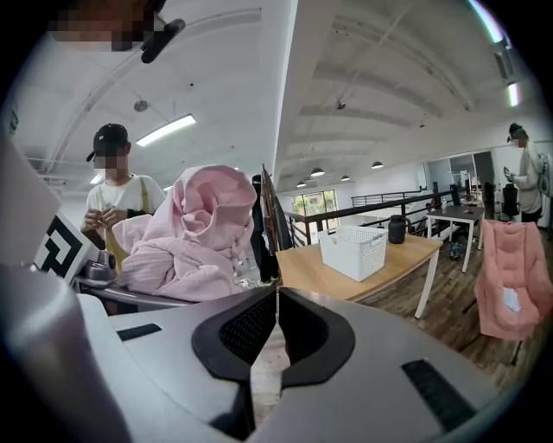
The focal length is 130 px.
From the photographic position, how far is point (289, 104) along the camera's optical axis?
99.7 centimetres

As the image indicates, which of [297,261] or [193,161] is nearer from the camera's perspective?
[297,261]

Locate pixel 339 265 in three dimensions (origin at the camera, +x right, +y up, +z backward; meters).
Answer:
(0.330, -0.240, -0.646)

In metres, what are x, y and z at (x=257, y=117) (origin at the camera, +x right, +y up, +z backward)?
(-0.573, 2.813, -2.953)

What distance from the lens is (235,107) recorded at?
243.4 centimetres

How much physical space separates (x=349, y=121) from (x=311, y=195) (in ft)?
14.12

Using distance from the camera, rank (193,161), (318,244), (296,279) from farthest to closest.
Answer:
1. (193,161)
2. (318,244)
3. (296,279)

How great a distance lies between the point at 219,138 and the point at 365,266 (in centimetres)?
464.4

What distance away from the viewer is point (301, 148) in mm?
5074

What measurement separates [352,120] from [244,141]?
3.81 meters

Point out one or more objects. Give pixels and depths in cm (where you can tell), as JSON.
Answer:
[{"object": "white perforated basket", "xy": [354, 252], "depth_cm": 52.0}, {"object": "wooden table", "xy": [406, 259]}]

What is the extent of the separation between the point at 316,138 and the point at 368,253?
5.28 meters

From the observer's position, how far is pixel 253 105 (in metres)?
2.48

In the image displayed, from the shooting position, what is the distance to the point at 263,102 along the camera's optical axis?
243.5 centimetres

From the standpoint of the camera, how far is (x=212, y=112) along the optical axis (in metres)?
2.38

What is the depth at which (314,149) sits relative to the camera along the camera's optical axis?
527.4 centimetres

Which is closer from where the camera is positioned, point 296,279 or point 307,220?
point 296,279

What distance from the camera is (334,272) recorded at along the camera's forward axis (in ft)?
2.18
